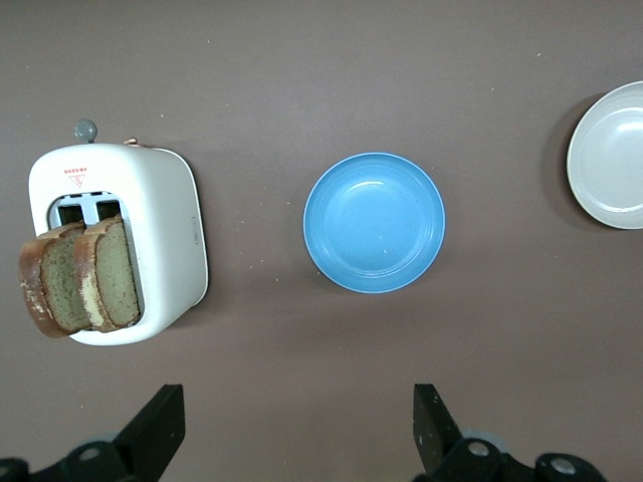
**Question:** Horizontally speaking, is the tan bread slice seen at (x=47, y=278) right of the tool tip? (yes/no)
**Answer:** No

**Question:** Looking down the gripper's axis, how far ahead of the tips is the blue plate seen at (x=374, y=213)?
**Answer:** ~0.404 meters

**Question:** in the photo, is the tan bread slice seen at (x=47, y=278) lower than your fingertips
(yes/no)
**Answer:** No

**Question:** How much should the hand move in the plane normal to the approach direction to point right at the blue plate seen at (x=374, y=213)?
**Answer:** 0.081 meters right, then 0.073 meters up

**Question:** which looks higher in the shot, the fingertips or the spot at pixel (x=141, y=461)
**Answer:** The fingertips

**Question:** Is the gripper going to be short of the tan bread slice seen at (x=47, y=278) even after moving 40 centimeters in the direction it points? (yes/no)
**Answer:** No

